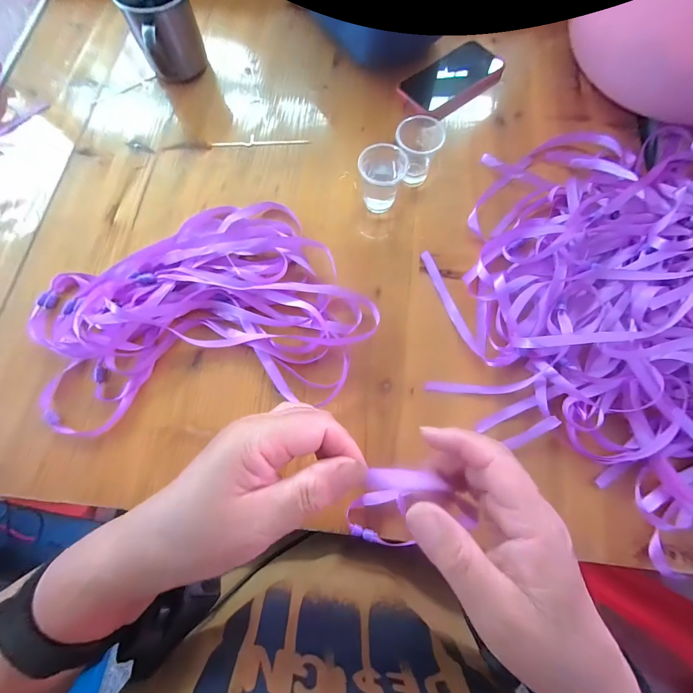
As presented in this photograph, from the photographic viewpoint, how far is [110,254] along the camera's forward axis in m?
0.351

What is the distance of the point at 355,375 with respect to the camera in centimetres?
30.9

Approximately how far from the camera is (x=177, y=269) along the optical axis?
0.324m

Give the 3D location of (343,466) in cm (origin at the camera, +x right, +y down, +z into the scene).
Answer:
(-0.1, 6.1, 16.0)

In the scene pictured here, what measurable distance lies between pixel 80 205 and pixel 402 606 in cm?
53.1

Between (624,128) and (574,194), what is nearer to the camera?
(574,194)

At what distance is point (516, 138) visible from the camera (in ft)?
1.290

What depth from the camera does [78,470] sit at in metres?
0.291

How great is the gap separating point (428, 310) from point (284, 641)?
292mm

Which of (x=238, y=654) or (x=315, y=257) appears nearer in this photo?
(x=238, y=654)

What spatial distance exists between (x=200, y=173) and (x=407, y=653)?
1.669 feet

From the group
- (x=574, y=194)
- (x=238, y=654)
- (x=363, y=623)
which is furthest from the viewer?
(x=574, y=194)

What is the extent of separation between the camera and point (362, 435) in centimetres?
29.4

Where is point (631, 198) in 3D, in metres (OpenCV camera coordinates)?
(0.302, -0.157, 0.331)

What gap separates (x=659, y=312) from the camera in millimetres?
292

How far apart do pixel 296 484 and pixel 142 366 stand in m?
0.239

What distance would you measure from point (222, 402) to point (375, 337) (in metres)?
0.165

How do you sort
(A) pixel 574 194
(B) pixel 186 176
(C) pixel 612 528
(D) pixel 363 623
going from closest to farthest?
(D) pixel 363 623, (C) pixel 612 528, (A) pixel 574 194, (B) pixel 186 176

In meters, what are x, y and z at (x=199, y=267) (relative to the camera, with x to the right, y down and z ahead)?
(-0.155, -0.083, 0.329)

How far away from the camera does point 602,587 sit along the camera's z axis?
722 mm

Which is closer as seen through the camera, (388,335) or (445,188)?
(388,335)

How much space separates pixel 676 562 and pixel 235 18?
2.690 ft

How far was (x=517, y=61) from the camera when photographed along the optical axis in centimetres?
42.7
